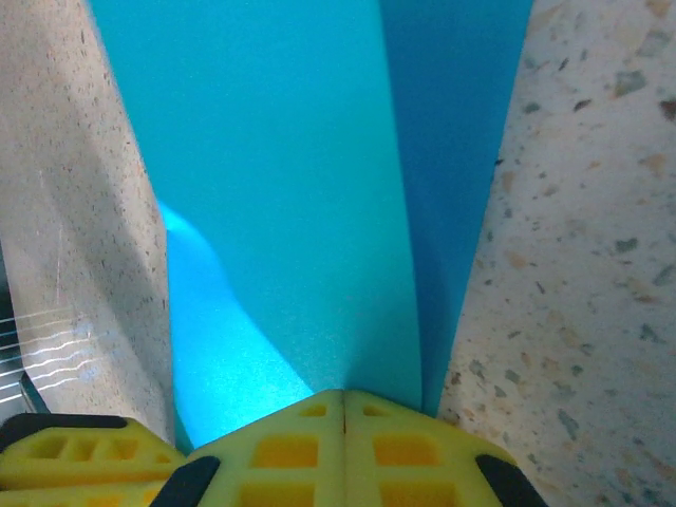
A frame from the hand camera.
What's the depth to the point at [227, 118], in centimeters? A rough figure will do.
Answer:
10
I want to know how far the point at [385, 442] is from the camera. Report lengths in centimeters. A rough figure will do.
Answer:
7
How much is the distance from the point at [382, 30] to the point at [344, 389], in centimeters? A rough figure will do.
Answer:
7
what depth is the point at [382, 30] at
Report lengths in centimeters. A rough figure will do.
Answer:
7
